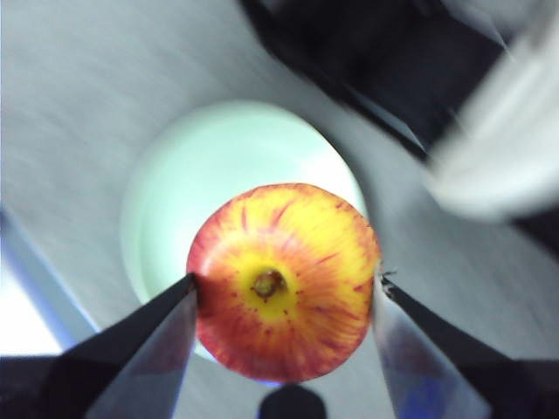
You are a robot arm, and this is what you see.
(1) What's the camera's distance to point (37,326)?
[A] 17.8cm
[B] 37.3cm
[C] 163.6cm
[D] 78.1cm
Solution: B
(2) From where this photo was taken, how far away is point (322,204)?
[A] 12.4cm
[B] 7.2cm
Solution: A
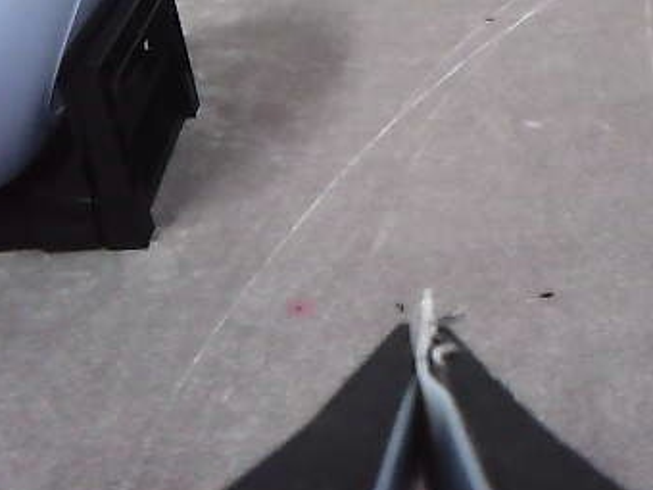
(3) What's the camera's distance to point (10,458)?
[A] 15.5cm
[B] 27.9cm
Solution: B
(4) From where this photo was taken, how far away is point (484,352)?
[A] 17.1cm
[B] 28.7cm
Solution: B
